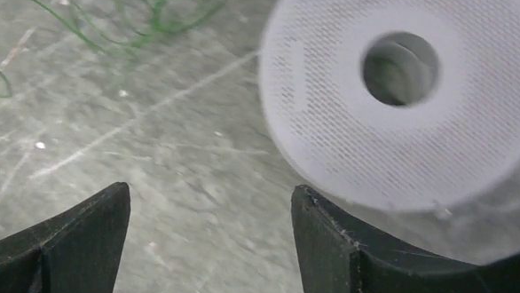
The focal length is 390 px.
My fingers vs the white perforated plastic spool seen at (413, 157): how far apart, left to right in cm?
13.5 centimetres to the right
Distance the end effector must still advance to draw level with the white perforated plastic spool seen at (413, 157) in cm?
8.2 centimetres
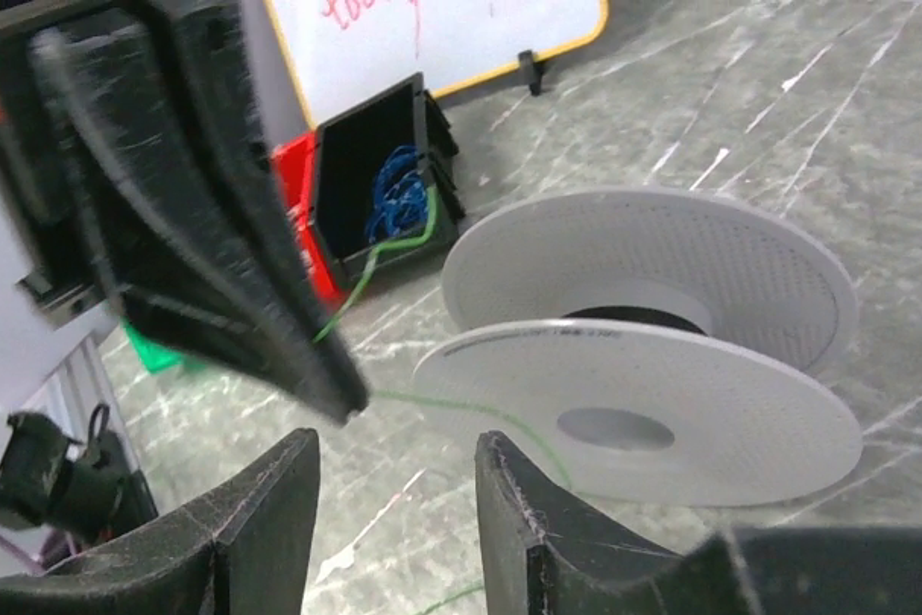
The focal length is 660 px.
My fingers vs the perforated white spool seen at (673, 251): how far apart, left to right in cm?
11.2 centimetres to the right
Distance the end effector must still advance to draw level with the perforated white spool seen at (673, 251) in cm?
13.5 centimetres
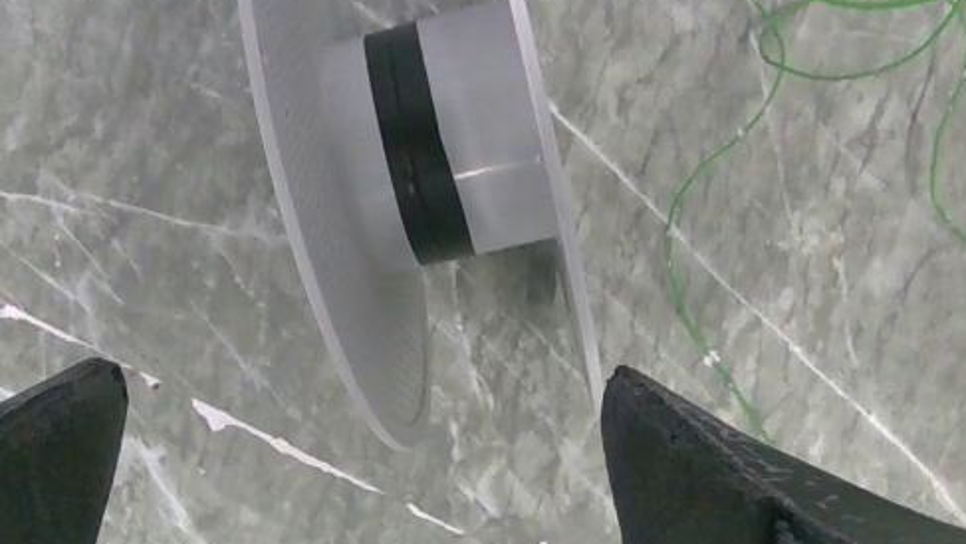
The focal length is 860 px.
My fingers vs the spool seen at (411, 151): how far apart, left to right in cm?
1.0 centimetres to the right
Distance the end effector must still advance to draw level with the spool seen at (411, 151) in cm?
11.1 centimetres
